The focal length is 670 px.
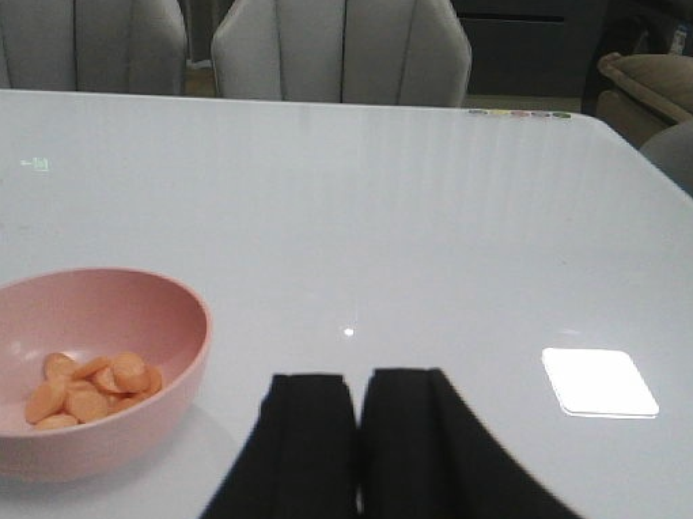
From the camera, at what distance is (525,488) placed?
0.082 metres

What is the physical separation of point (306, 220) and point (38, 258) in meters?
0.213

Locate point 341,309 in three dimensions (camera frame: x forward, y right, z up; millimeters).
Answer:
(463, -3, -34)

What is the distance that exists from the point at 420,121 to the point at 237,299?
0.457 meters

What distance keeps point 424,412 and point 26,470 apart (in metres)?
0.236

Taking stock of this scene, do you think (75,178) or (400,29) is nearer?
(75,178)

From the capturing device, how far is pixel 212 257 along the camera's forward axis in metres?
0.516

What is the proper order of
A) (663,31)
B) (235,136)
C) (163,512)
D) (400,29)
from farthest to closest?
(663,31) > (400,29) > (235,136) > (163,512)

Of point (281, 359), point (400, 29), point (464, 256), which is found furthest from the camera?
point (400, 29)

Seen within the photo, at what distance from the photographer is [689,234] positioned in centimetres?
59.8

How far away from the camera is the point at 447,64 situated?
3.939ft

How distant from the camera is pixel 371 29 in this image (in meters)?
1.269

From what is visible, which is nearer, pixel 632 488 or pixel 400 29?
pixel 632 488

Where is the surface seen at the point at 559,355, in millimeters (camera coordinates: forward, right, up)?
(430, 135, -61)

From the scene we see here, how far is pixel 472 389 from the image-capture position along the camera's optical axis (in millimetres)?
395

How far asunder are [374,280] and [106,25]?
103.6 centimetres

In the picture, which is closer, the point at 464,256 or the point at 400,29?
the point at 464,256

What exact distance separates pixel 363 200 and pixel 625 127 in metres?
1.092

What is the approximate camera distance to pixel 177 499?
31.7 cm

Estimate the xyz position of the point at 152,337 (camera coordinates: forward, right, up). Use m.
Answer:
(0.383, -0.110, -0.044)

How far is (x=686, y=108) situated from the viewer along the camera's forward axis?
1308mm

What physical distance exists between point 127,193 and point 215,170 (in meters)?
0.095

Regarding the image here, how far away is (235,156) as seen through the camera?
27.77 inches
